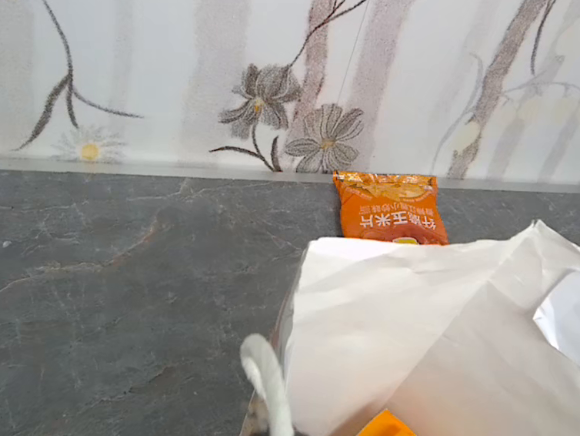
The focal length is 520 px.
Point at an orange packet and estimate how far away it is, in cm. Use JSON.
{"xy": [387, 202], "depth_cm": 59.4}
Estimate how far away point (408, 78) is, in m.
0.64
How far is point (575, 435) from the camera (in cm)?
25.2
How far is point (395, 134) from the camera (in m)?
0.69
